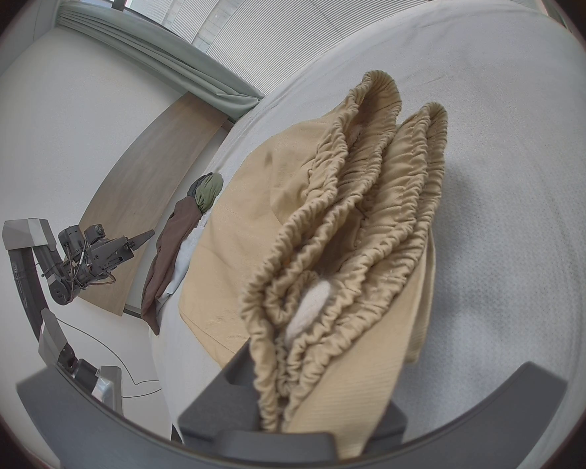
How much larger is the depth of the surface at 333,103 than that of the surface at 255,188?
Answer:
3.6 centimetres
Given 14 centimetres, is the surface at 219,215 nearer the camera than that?
Answer:
no
What's the camera depth reading for the surface at 177,260?
Answer:
37.6 centimetres
Quick one: depth of the surface at 174,278?
Answer:
36.2 centimetres
